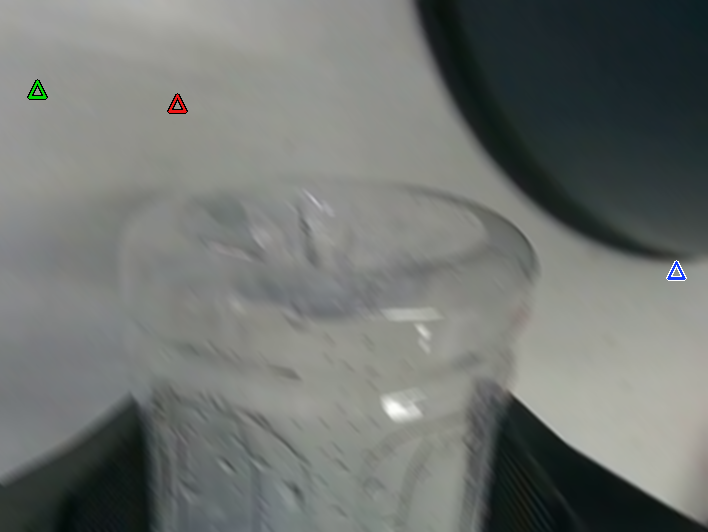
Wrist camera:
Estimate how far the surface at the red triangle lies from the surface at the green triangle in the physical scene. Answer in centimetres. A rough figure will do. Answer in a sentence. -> It comes to 3 cm.
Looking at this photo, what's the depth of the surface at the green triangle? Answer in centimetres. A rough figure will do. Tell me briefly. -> 20 cm.
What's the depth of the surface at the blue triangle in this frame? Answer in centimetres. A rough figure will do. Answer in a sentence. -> It's 30 cm away.
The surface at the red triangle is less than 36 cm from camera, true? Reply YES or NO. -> YES
